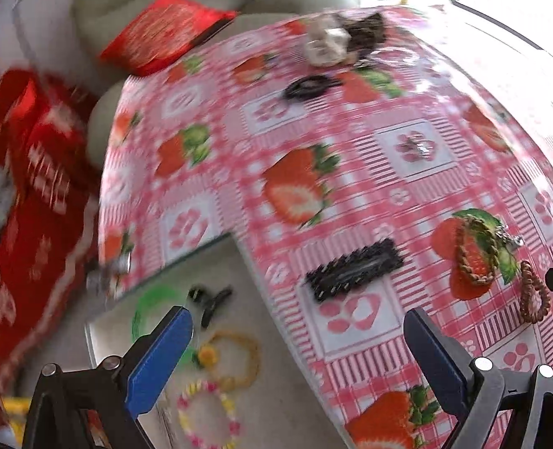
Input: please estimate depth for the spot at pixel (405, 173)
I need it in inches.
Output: The camera is 8.8 in from the spot at pixel (405, 173).
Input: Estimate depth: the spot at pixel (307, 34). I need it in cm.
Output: Around 32.2 cm.
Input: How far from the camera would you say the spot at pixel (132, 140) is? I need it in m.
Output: Roughly 0.364 m.
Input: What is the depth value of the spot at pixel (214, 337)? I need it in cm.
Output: About 20.0 cm from the camera.
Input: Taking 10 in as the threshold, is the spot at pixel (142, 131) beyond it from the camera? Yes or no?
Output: yes
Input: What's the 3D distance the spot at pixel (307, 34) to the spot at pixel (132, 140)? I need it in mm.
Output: Approximately 327 mm.
